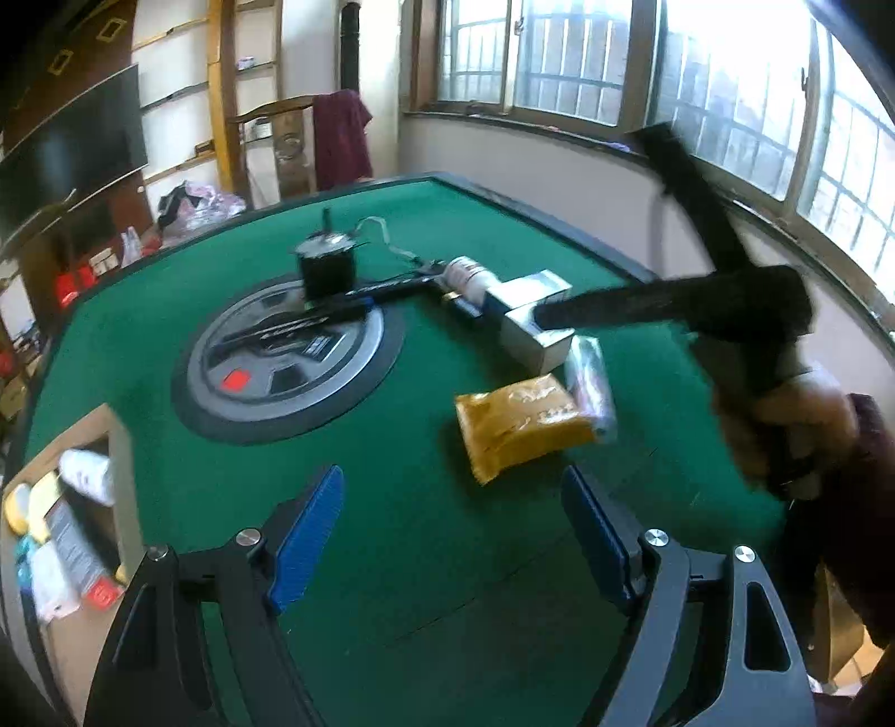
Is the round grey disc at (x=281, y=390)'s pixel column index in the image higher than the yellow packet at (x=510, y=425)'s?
no
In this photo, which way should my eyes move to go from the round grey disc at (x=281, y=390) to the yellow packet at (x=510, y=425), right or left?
right
